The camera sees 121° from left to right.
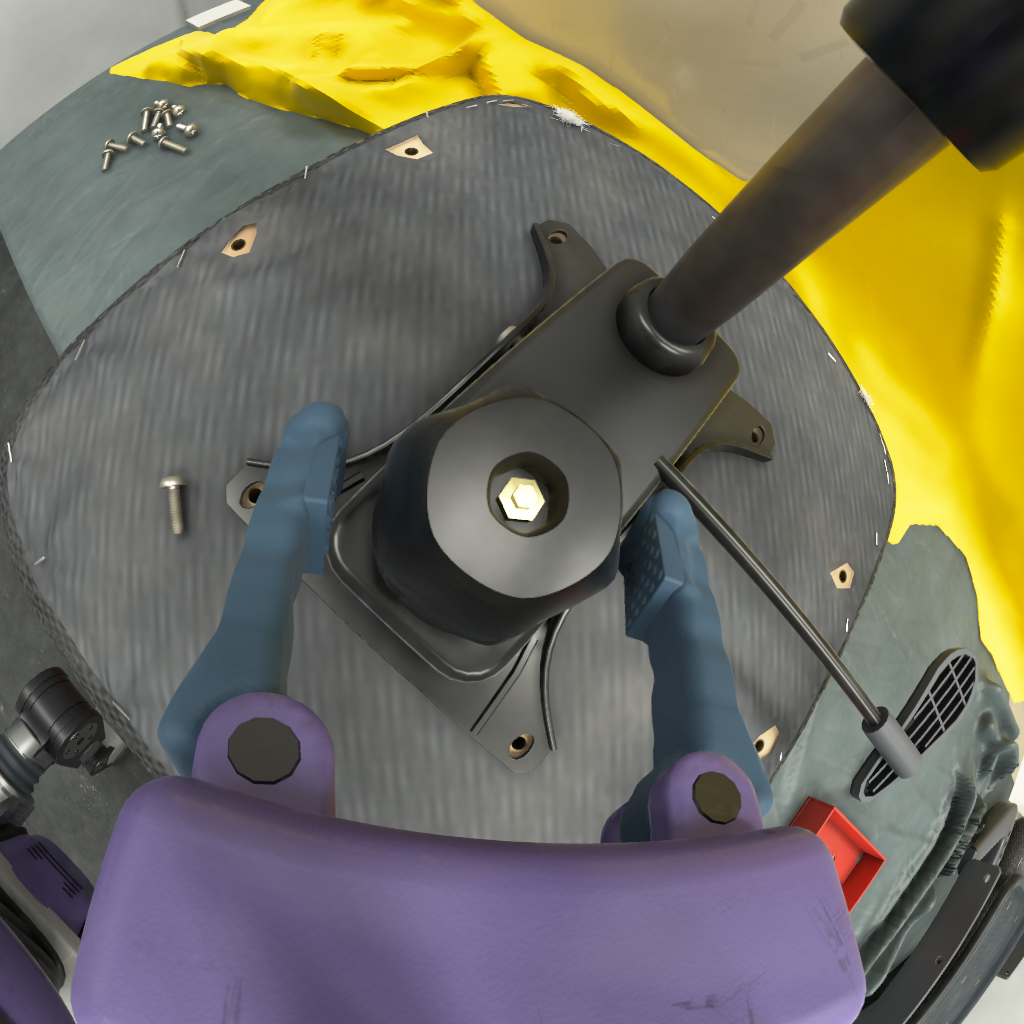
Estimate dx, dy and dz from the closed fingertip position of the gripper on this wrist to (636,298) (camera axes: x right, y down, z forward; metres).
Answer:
(0.052, -0.074, 0.031)

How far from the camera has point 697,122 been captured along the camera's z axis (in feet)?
0.928

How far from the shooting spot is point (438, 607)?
0.109m

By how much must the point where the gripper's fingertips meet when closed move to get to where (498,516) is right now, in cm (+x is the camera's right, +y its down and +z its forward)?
(0.2, 0.7, -3.4)

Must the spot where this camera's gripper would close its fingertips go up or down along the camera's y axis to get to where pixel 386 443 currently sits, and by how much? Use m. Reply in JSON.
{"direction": "up", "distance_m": 0.020}

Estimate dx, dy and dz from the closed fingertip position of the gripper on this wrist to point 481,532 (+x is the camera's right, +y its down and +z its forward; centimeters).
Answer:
(-0.1, 1.0, -4.5)

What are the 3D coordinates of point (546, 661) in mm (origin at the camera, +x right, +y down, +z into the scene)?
(14, 60, 188)

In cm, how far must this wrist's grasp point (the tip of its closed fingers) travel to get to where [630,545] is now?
4.3

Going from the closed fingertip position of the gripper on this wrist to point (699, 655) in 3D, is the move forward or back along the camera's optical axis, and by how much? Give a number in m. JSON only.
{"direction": "back", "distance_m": 0.046}

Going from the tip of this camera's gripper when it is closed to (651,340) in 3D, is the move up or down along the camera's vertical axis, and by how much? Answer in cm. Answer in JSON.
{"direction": "up", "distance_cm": 5.7}

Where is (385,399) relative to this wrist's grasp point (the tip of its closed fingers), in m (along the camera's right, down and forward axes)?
(-0.050, -0.042, 0.064)

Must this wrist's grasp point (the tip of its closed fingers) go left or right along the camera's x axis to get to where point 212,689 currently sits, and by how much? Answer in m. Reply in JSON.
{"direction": "left", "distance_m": 0.036}

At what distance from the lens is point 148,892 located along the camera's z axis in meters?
0.023

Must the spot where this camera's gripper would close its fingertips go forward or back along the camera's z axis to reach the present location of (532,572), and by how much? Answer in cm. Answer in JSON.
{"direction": "back", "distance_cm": 4.4}

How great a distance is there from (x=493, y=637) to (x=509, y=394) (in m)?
0.052

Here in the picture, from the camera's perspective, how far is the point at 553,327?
0.558 feet

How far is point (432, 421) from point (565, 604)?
0.159 ft

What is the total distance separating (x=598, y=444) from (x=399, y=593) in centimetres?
6.3

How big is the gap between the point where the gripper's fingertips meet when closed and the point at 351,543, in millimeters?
48

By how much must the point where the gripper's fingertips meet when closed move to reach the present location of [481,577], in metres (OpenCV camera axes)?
(-0.001, 0.018, -0.047)
